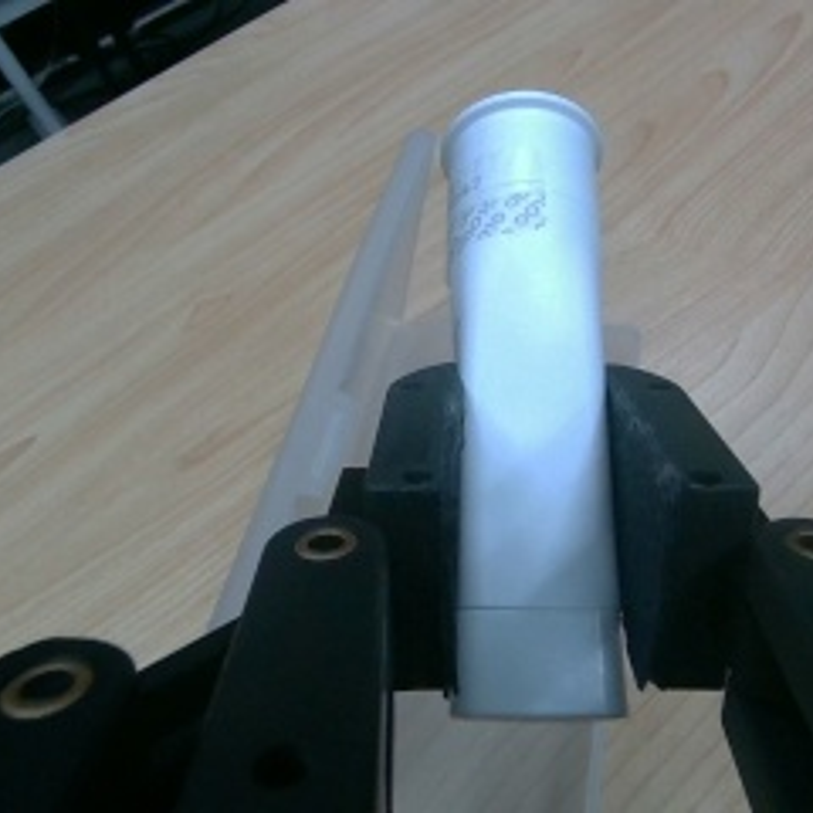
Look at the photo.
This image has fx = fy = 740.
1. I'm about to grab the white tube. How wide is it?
19 mm
